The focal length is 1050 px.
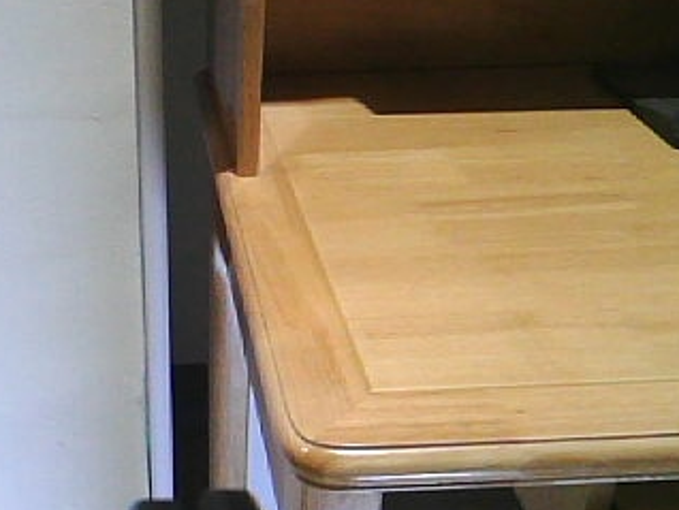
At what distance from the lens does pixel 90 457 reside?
2.572 ft

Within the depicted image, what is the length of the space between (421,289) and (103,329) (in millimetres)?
261

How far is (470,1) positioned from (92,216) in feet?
1.265

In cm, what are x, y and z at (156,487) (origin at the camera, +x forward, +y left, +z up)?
(80.2, 14.0, -18.1)

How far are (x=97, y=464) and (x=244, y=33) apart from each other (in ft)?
1.136

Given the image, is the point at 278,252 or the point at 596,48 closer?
the point at 278,252

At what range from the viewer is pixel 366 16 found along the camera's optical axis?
2.927 ft

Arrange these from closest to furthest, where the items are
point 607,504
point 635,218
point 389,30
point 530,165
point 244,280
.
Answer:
point 607,504 < point 244,280 < point 635,218 < point 530,165 < point 389,30

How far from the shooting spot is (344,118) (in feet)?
2.672

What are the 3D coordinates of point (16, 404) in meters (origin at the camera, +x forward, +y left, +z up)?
(0.748, 0.235, -0.110)

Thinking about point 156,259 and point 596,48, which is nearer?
point 156,259

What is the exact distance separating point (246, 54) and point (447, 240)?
0.561ft

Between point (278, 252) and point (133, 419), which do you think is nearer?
point (278, 252)

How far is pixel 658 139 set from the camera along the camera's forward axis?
0.795m

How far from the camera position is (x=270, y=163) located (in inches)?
28.84

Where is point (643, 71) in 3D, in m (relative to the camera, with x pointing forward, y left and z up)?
(0.910, -0.241, 0.146)

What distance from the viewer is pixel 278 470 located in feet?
1.576

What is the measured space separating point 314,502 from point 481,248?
21.1 cm

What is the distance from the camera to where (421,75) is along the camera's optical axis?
0.904m

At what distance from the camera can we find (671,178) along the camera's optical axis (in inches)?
28.77

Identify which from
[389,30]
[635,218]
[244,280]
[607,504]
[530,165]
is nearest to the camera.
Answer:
[607,504]

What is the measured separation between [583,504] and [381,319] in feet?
0.428

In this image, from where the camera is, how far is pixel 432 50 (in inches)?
36.12
